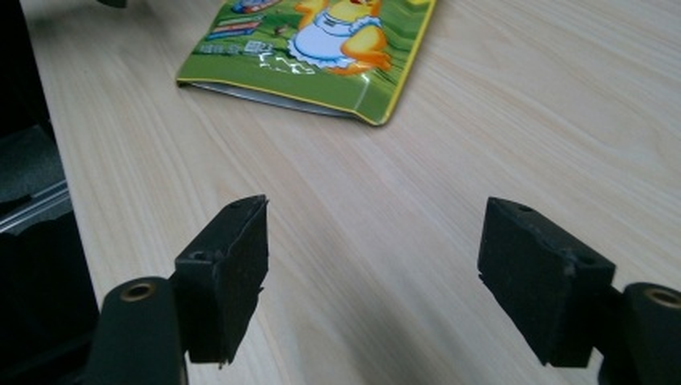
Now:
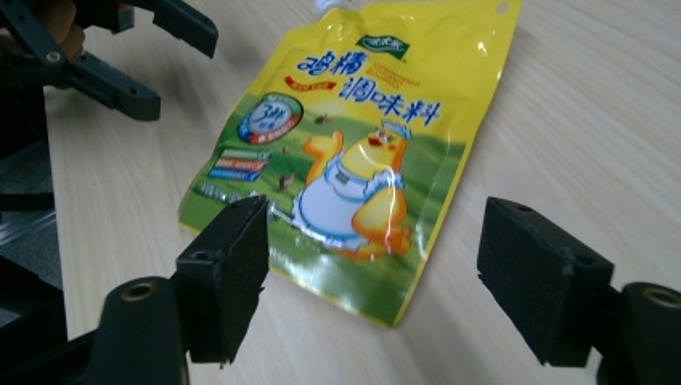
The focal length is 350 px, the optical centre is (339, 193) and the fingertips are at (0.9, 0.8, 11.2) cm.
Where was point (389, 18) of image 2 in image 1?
out of view
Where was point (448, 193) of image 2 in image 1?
[418, 34]
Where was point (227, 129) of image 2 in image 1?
[223, 9]
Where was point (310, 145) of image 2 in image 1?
[300, 6]
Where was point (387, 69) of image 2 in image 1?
out of view
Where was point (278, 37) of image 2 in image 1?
out of view
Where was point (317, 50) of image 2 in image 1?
out of view
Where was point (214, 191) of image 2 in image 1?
[213, 48]
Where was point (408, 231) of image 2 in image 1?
[389, 56]
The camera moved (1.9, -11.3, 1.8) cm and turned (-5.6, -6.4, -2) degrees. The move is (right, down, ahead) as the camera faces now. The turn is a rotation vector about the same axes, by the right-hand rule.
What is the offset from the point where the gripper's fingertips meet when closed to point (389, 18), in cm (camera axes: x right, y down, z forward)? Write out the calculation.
Match in image 1: out of view, so can't triangulate
Depth by eye ~ 24.2 cm
Right of the camera = (x - centre x) * depth / focal length = (389 - 339) * 24.2 / 350 = 3.5 cm
Down from the camera = (y - centre y) * depth / focal length = (18 - 193) * 24.2 / 350 = -12.1 cm
Offset = (right, down, depth) - fingertips = (3.5, -12.1, 24.2) - (0.9, 0.8, 11.2) = (2.6, -12.9, 13.0) cm
Would the fingertips close on that exact spot? no
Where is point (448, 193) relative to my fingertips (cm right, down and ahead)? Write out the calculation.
Match in image 1: (418, 34)
Lens distortion: small
With the camera's turn undone = (418, 34) rotated by (5.6, 6.4, 2) degrees = (472, -12)
Parallax in y = -12 - 193 = -205 px
Pixels from centre = -12 - 193 = -205 px
Depth = (focal length * move down - pixels from centre * move ahead) / parallax = (350 * (-11.3) - (-205) * 1.8) / (-205) = (-3955 - (-369)) / (-205) = -3586 / (-205) = 17.5 cm
Right of the camera = (x - centre x) * depth / focal length = (448 - 339) * 17.5 / 350 = 5.5 cm
Down from the camera = (y - centre y) * depth / focal length = (193 - 193) * 17.5 / 350 = 0.0 cm
Offset = (right, down, depth) - fingertips = (5.5, 0.0, 17.5) - (0.9, 0.8, 11.2) = (4.6, -0.8, 6.3) cm
Would the fingertips close on that exact spot? no
